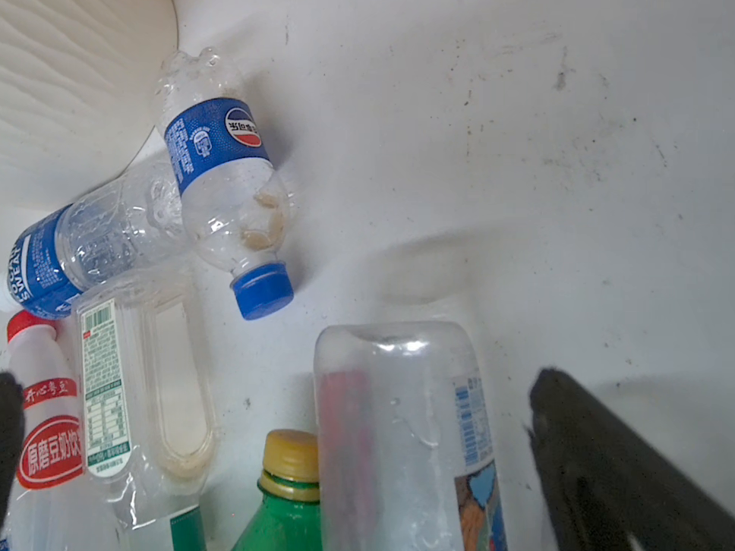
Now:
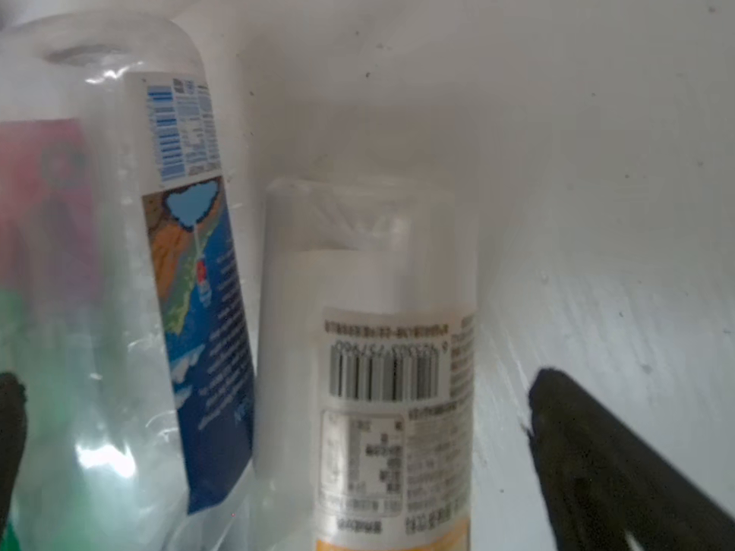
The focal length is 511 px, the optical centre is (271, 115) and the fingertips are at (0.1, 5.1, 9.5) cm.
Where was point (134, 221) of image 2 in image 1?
[446, 495]
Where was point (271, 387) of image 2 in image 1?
out of view
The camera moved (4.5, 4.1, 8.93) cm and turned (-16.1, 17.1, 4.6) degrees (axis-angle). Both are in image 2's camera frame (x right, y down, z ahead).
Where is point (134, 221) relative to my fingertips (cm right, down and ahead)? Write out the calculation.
In image 1: (446, 495)
Lens distortion: small
Without the rotation = (446, 495) rotated by (16.1, -17.1, -4.6) degrees = (293, 286)
Parallax in x = 293 − 134 = 159 px
Pixels from centre = 293 − 271 = 22 px
Depth = (focal length × move right − pixels from centre × move ahead) ÷ parallax = (511 × 4.5 − 22 × 8.93) ÷ 159 = (2299.5 − 196.46) ÷ 159 = 2103.04 ÷ 159 = 13.2 cm
Right of the camera ≈ -3.6 cm
Down from the camera ≈ 2.6 cm
From the fingertips = (right, down, depth) − fingertips = (-3.6, 2.6, 13.2) − (0.1, 5.1, 9.5) = (-3.7, -2.5, 3.7) cm
Would the fingertips close on that exact spot? no
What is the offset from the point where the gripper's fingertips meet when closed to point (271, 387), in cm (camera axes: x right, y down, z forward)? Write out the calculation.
In image 1: out of view, so can't triangulate
Depth by eye ≈ 13.1 cm
Right of the camera ≈ 0.0 cm
Down from the camera ≈ 6.5 cm
From the fingertips = (right, down, depth) − fingertips = (0.0, 6.5, 13.1) − (0.1, 5.1, 9.5) = (-0.1, 1.4, 3.6) cm
Would the fingertips close on that exact spot? no
